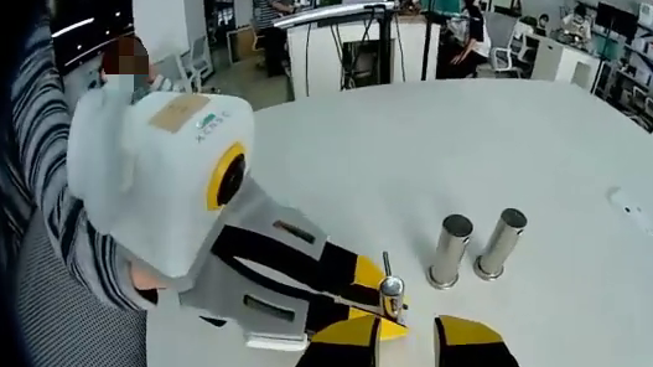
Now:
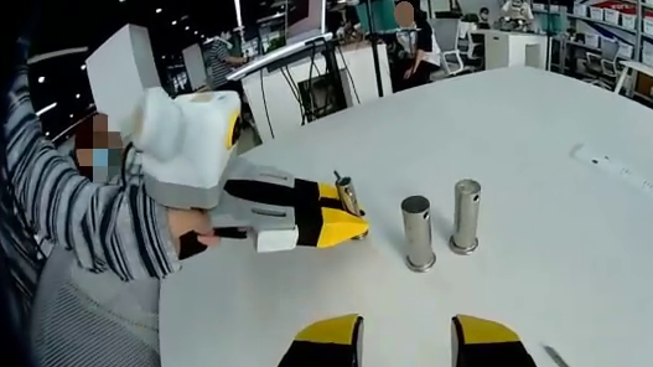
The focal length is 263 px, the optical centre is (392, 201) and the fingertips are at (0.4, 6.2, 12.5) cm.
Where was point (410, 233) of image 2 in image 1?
[444, 253]
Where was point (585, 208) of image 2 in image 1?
[607, 259]
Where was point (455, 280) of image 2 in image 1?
[474, 303]
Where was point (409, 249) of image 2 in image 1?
[434, 263]
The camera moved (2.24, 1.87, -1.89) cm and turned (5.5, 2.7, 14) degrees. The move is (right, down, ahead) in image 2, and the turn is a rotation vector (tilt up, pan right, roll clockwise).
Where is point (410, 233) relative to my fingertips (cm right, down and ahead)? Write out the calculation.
Same point in image 1: (444, 253)
Lens distortion: small
Corrected for the turn = (444, 253) rotated by (-5.5, -2.7, -14) degrees = (447, 266)
Parallax in x = 447 - 410 = 37 px
Pixels from centre = 447 - 392 = 55 px
Depth = (focal length · move right - pixels from centre · move ahead) / parallax = (263 · 2.24 - 55 · (-1.89)) / 37 = (589.12 - (-103.95)) / 37 = 693.07 / 37 = 18.7 cm
Right of the camera = (x - centre x) · depth / focal length = (410 - 392) · 18.7 / 263 = 1.3 cm
Down from the camera = (y - centre y) · depth / focal length = (233 - 201) · 18.7 / 263 = 2.3 cm
Offset = (right, down, depth) - fingertips = (1.3, 2.3, 18.7) - (0.4, 6.2, 12.5) = (0.9, -3.9, 6.2) cm
Would the fingertips close on that exact spot? no
